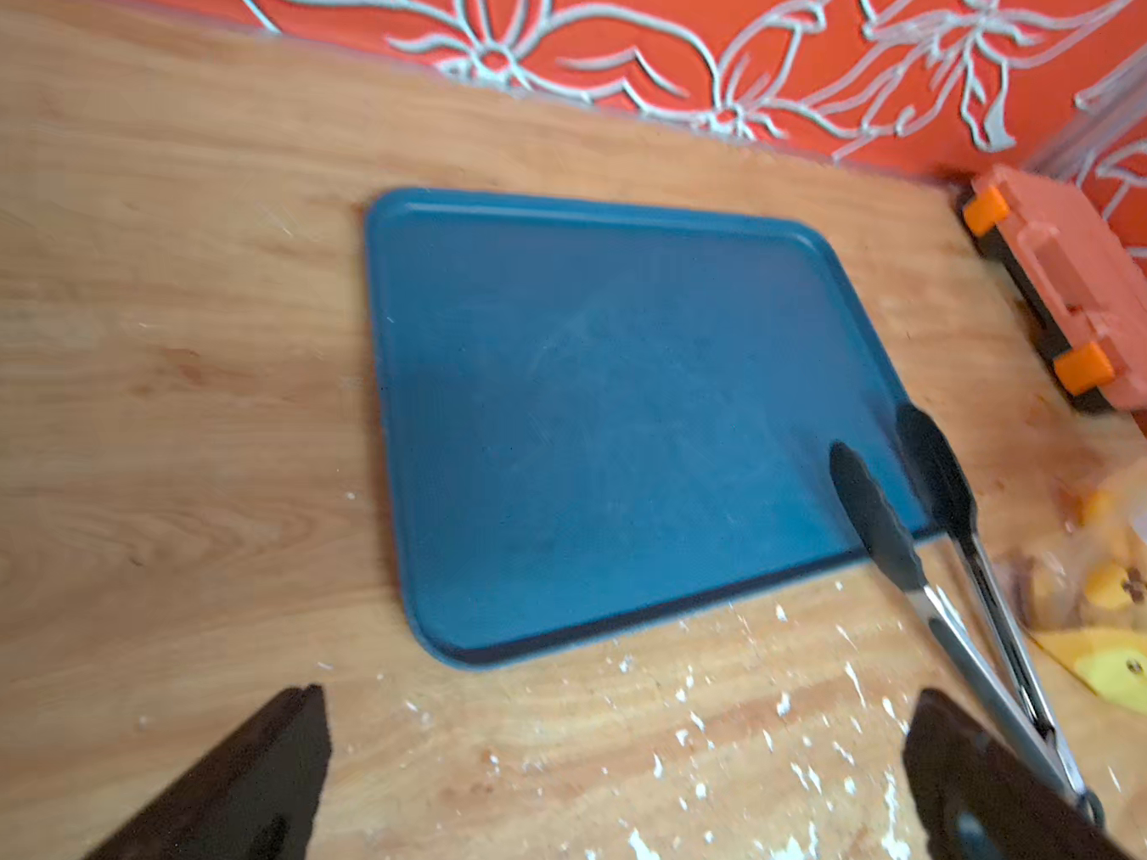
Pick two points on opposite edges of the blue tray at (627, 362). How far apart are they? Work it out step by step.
Actual size ≈ 27.0 cm
Opposite edges: (596, 203), (677, 613)
Size in the image = √((677 - 596)² + (613 - 203)²) = 418 px
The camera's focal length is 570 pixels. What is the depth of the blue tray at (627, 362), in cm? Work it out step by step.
Distance = focal length · actual size / size in the image = 570 · 27.0 / 418 = 36.8 cm
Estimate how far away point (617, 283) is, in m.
0.399
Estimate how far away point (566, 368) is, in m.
0.349
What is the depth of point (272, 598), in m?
0.244
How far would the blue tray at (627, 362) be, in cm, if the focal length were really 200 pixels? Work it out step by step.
Distance = focal length · actual size / size in the image = 200 · 27.0 / 418 = 12.9 cm
